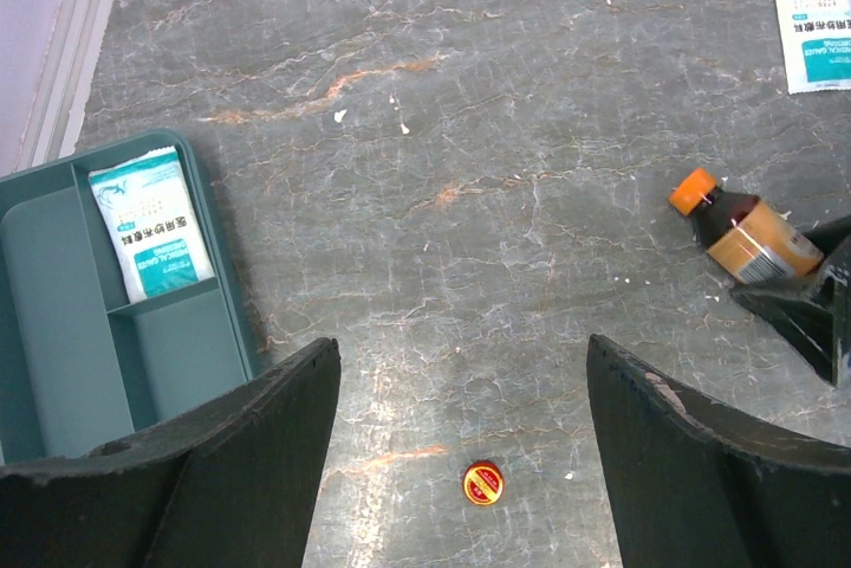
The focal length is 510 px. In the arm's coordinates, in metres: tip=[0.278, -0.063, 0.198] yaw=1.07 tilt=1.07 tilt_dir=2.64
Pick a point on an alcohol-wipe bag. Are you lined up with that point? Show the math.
Alcohol-wipe bag: pixel (141, 189)
Where the gripper would land if lowered straight down: (465, 368)
Gap right in the picture ≈ -0.218 m
Gap up in the picture ≈ 0.120 m
Picture right, in the arm's axes = (cos(yaw), sin(yaw)) = (cos(1.07), sin(1.07)) = (0.480, 0.877)
Picture up, in the arm's axes = (-sin(yaw), cos(yaw)) = (-0.877, 0.480)
Move = gap right × picture right + gap up × picture up = -0.218 × (0.480, 0.877) + 0.120 × (-0.877, 0.480) = (-0.210, -0.134) m
Target = tip + move = (0.278, -0.063) + (-0.210, -0.134) = (0.068, -0.197) m
Distance to move = √((-0.210)² + (-0.134)²) = 0.249 m
Lined up (within 0.02 m)? 0.249 ≥ 0.02, so no
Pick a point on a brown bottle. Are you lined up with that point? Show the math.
Brown bottle: pixel (753, 243)
Where the gripper would land if lowered straight down: (465, 368)
Gap right in the picture ≈ 0.169 m
Gap up in the picture ≈ 0.068 m
Picture right, in the arm's axes = (cos(yaw), sin(yaw)) = (cos(1.07), sin(1.07)) = (0.480, 0.877)
Picture up, in the arm's axes = (-sin(yaw), cos(yaw)) = (-0.877, 0.480)
Move = gap right × picture right + gap up × picture up = 0.169 × (0.480, 0.877) + 0.068 × (-0.877, 0.480) = (0.021, 0.181) m
Target = tip + move = (0.278, -0.063) + (0.021, 0.181) = (0.299, 0.118) m
Distance to move = √(0.021² + 0.181²) = 0.182 m
Lined up (within 0.02 m)? 0.182 ≥ 0.02, so no
